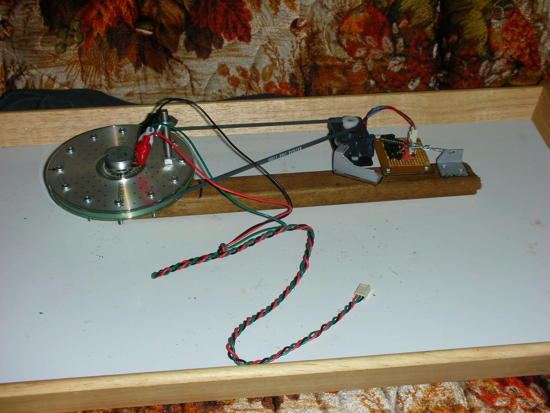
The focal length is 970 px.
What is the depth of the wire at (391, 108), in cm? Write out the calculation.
Edges: (363, 120), (413, 122)
Physical size ≈ 4.5 cm
Size in pixels = √((413 - 363)² + (122 - 120)²) = 50 px
Depth = focal length × physical size / size in pixels = 970 × 4.5 / 50 = 87.3 cm
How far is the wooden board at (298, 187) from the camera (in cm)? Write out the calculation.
Edges: (178, 199), (478, 176)
Physical size ≈ 25.8 cm
Size in pixels = √((478 - 178)² + (199 - 176)²) = 301 px
Depth = focal length × physical size / size in pixels = 970 × 25.8 / 301 = 83.1 cm
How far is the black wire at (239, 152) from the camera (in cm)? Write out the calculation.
Edges: (161, 104), (291, 200)
Physical size ≈ 13.5 cm
Size in pixels = √((291 - 161)² + (200 - 104)²) = 162 px
Depth = focal length × physical size / size in pixels = 970 × 13.5 / 162 = 80.8 cm
